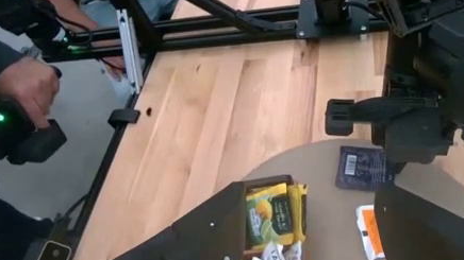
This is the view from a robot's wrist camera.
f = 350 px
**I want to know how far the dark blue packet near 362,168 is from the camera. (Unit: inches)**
18.2 inches

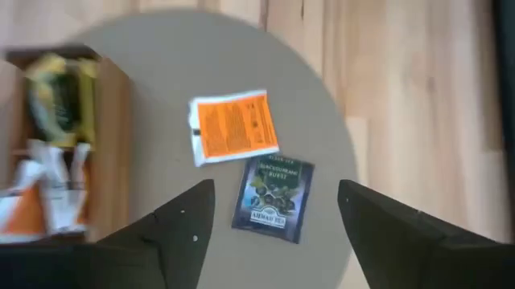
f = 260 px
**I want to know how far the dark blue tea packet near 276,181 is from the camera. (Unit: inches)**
9.8 inches

